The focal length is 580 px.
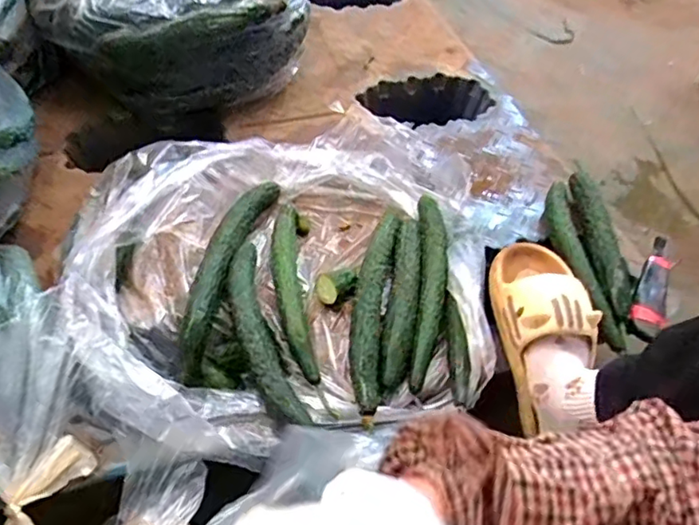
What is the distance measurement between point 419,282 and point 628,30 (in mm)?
1149

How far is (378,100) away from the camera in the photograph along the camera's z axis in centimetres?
104.0

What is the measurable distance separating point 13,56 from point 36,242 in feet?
1.057

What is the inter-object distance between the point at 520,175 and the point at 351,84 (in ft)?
1.168

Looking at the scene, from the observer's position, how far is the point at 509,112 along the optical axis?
40.07 inches

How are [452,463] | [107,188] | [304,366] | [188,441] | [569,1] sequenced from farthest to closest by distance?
[569,1]
[107,188]
[304,366]
[188,441]
[452,463]

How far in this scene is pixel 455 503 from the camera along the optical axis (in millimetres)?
256

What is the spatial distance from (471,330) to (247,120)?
52.9 centimetres

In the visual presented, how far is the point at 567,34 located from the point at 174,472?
54.91 inches

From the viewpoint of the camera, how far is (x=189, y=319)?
660 mm

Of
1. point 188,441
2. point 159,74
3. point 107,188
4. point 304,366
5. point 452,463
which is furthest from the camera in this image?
point 159,74

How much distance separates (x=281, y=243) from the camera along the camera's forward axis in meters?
0.740

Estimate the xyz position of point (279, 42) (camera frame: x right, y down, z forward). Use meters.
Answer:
(-0.111, -0.349, 0.926)

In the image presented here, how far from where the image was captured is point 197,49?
855mm

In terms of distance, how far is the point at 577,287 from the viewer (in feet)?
2.214

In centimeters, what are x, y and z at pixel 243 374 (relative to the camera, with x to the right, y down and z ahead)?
(-12.2, 12.9, 67.1)

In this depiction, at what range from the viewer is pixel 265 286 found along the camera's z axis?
737mm

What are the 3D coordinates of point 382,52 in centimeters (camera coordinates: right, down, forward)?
(6.3, -40.5, 112.2)

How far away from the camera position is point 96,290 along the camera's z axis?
2.175 feet

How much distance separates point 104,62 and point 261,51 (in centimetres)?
23.0

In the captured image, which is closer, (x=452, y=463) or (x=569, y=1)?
(x=452, y=463)

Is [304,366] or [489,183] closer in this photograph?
[304,366]

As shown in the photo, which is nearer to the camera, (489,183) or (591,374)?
(591,374)
